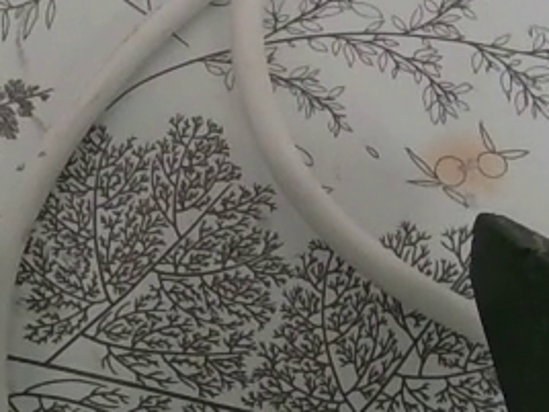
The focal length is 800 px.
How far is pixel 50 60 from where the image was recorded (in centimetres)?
17.5

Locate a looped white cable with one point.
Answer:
[250, 68]

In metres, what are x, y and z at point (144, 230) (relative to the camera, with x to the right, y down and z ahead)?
(-0.028, 0.005, 0.170)

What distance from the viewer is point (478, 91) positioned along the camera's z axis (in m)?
0.179

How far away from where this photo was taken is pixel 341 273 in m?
0.171

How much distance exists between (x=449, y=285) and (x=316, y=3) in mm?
68

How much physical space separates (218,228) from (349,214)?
2.8 centimetres

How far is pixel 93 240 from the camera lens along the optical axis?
0.169 m

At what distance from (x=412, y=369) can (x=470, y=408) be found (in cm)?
1.3

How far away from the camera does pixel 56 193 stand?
0.170 meters

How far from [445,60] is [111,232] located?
0.270 feet

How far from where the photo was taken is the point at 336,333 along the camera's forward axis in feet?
0.555

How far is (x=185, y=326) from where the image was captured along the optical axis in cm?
16.8

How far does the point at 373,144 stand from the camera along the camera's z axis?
0.576 ft

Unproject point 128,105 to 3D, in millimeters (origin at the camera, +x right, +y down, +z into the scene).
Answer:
(-32, -22, 174)
